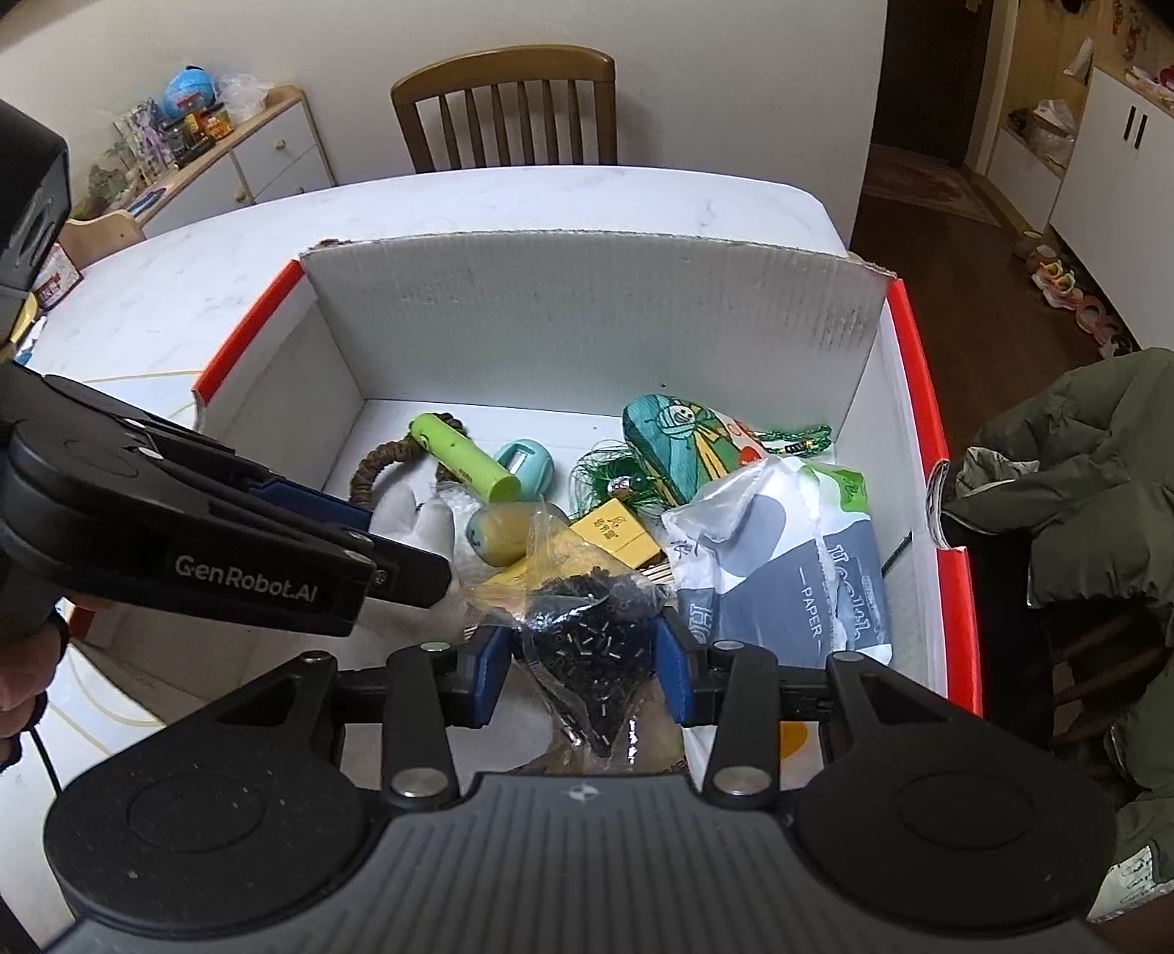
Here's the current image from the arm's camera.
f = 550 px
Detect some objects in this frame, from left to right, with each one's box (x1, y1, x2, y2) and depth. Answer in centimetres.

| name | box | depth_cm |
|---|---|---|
| white cardboard box | [50, 230, 980, 780] | 25.2 |
| white drawer cabinet | [142, 155, 251, 238] | 77.5 |
| white drawer cabinet | [233, 103, 316, 196] | 87.3 |
| white drawer cabinet | [255, 148, 332, 203] | 103.8 |
| brown braided hair tie | [349, 412, 467, 509] | 27.5 |
| wooden chair | [390, 45, 617, 172] | 79.5 |
| green cylinder | [409, 413, 520, 503] | 23.3 |
| small yellow box | [487, 500, 661, 589] | 21.4 |
| teal plastic object | [495, 439, 554, 500] | 25.5 |
| white tissue paper pack | [663, 456, 892, 668] | 16.3 |

